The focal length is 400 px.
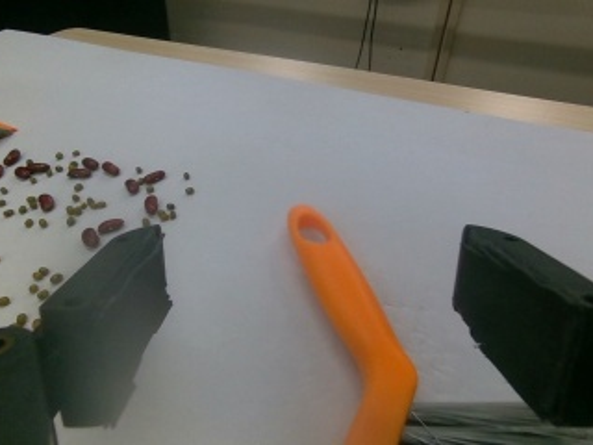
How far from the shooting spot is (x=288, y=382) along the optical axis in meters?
0.161

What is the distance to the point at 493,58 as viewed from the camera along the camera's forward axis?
4.174 ft

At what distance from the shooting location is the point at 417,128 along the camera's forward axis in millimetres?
317

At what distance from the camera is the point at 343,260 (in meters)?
0.196

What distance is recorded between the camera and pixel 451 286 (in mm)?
200

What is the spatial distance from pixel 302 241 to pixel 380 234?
0.156 feet

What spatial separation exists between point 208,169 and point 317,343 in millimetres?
151

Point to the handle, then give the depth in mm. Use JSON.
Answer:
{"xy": [347, 306], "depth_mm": 176}

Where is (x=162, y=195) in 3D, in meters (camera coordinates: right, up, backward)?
(-0.086, 0.017, -0.253)

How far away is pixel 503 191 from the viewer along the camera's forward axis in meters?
0.257

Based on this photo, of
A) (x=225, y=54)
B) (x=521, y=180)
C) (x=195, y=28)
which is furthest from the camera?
(x=195, y=28)

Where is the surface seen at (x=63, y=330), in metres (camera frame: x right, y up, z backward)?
(-0.036, -0.017, -0.059)

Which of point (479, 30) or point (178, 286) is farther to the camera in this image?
point (479, 30)

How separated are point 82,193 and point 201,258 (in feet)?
0.344

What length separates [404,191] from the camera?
0.842 feet

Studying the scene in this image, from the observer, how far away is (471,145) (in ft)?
0.978

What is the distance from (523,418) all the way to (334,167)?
0.582 feet

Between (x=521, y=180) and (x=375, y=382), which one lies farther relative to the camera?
(x=521, y=180)
